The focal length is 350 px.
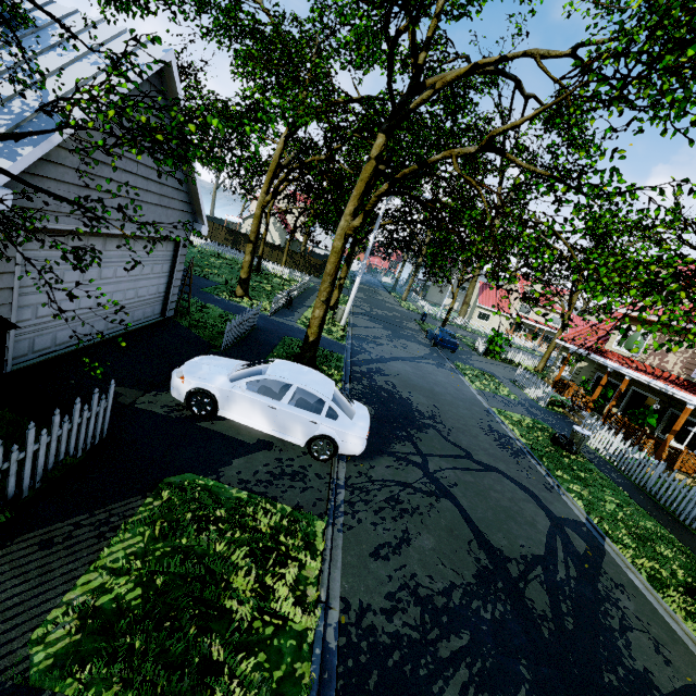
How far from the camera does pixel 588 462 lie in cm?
1316

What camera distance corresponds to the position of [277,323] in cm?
1681

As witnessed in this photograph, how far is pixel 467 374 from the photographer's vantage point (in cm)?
2083

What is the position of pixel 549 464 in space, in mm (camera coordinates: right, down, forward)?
(6870, 3981, 11852)

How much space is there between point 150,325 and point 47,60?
5723mm

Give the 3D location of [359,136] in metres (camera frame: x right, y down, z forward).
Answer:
(0.40, -7.37, 12.12)

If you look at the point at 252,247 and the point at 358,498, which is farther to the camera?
the point at 252,247

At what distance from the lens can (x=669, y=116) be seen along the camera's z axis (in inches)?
224

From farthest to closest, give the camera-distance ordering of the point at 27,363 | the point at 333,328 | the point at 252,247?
the point at 333,328 > the point at 252,247 > the point at 27,363

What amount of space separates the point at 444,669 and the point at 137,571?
13.2 ft

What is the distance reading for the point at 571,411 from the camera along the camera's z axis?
1875 centimetres

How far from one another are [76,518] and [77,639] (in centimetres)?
156

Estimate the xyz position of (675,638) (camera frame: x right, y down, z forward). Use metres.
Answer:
(5.94, 5.27, 6.30)

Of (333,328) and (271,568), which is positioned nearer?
(271,568)

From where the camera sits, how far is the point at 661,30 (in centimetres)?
475

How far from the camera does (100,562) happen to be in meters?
4.13

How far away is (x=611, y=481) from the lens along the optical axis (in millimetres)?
11938

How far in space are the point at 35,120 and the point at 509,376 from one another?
2512cm

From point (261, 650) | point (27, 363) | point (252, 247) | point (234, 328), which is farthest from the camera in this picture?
point (252, 247)

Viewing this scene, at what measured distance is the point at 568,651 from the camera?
526cm

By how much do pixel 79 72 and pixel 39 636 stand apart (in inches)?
310

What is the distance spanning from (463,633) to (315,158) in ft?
52.3

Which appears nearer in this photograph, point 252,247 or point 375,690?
point 375,690
